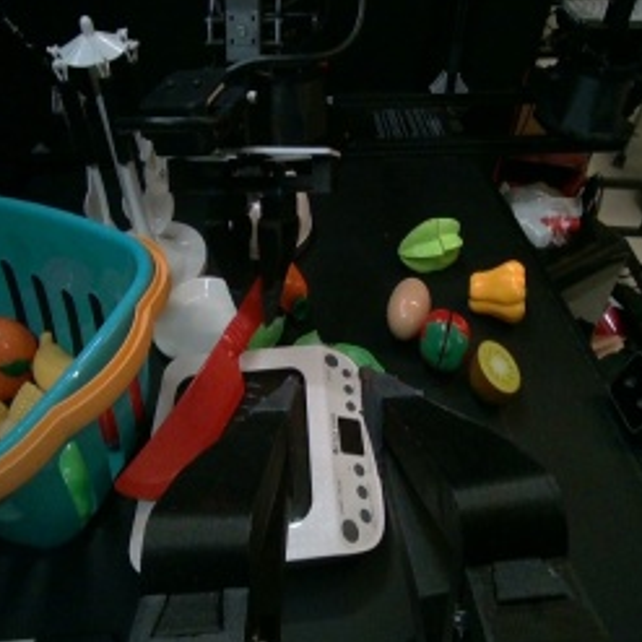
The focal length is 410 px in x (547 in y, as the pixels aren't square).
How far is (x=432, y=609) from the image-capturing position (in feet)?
0.323

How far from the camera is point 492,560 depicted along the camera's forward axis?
0.071 meters

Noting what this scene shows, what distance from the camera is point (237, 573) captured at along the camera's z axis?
0.069m

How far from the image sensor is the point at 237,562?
0.225ft

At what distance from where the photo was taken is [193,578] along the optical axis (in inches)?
2.70

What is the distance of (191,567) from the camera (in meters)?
0.069
